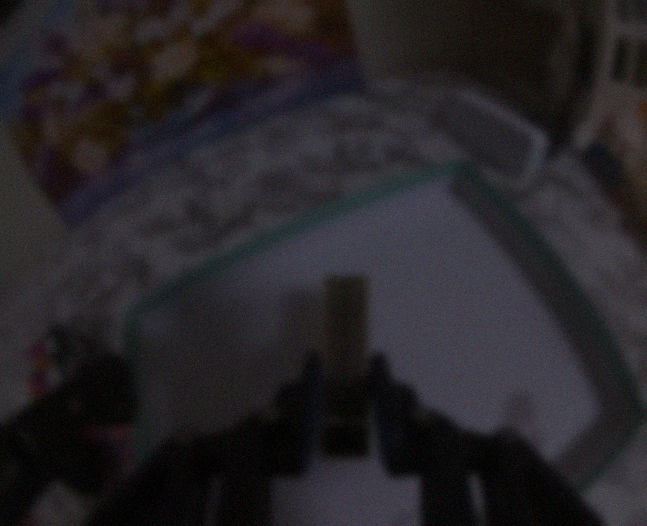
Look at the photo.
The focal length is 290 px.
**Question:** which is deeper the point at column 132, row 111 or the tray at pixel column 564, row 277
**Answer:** point at column 132, row 111

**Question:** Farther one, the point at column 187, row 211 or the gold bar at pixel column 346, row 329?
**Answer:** point at column 187, row 211

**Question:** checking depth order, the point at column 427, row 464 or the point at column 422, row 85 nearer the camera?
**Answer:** point at column 427, row 464

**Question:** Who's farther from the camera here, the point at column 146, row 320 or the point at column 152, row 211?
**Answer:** point at column 152, row 211

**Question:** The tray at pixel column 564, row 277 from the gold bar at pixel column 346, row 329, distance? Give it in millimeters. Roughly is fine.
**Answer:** 139

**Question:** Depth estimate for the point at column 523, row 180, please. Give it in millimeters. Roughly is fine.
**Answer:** 206

